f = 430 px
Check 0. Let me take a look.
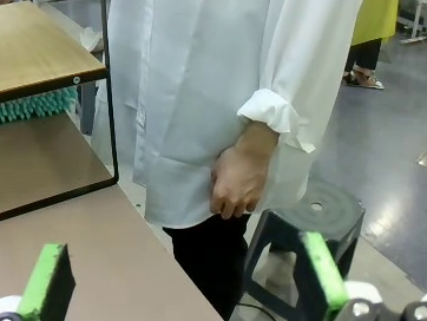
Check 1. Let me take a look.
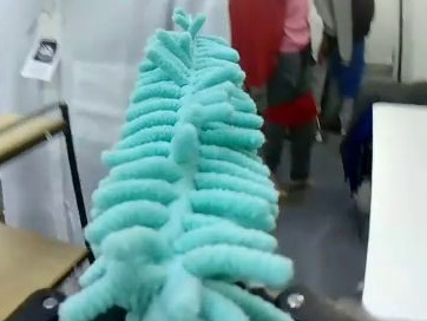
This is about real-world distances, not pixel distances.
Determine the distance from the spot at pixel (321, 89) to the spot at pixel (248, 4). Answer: 1.387 meters.
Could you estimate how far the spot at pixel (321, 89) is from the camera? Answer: 3.344 meters.
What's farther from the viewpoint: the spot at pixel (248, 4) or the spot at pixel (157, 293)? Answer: The spot at pixel (248, 4).
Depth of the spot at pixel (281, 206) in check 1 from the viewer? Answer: 2.480 meters.
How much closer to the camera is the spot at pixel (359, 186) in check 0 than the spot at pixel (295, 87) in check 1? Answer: 0.405 meters.
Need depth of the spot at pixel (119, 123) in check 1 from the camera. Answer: 0.649 meters.
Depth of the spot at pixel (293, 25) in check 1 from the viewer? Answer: 2.224 meters.
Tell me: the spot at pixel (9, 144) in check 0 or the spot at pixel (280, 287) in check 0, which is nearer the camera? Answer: The spot at pixel (9, 144) in check 0.
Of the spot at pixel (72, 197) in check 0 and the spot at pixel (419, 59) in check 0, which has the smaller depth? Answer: The spot at pixel (72, 197) in check 0.
